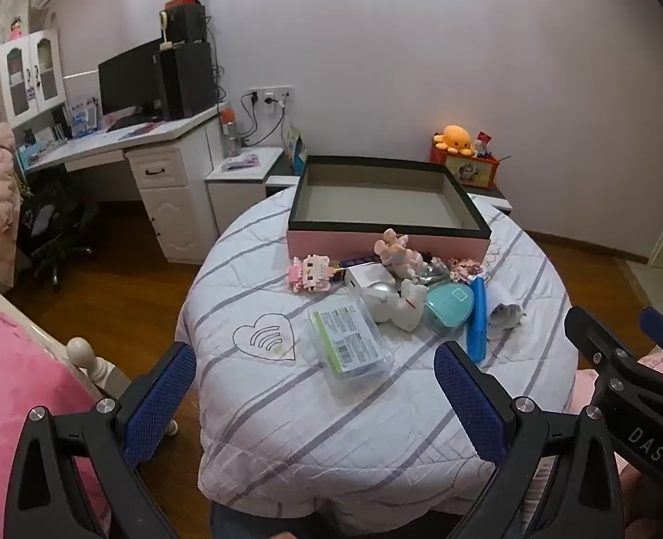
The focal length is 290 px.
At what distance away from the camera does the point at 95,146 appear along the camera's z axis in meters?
0.943

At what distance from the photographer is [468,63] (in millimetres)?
1042

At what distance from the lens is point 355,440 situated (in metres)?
0.216

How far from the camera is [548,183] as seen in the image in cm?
137.8

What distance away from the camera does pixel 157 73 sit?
89.3 cm

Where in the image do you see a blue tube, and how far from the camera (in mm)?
(477, 320), 287 mm

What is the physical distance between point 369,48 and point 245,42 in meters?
0.623

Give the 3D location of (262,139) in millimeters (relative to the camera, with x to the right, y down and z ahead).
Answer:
(-373, -712, 1435)

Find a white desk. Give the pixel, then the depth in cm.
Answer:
[152,136], 92.2 cm

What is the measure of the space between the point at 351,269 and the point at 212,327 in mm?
175

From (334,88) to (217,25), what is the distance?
0.728 meters

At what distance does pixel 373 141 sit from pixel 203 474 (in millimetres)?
1517

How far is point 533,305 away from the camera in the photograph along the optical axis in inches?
12.88

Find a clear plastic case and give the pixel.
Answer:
(350, 344)

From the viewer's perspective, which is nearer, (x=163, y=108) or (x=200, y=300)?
(x=200, y=300)

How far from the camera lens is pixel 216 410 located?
246 mm

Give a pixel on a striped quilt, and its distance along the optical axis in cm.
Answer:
(273,411), 23.5 cm

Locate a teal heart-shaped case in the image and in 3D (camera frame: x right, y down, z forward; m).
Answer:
(450, 306), at (0.132, 0.041, 0.297)

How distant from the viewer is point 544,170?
1331 mm

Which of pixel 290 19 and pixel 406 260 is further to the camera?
pixel 290 19

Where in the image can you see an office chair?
(49, 220)

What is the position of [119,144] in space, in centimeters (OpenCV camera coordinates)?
(-93.5, -55.5, 93.1)

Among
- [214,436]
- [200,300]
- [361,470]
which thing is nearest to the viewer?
[361,470]
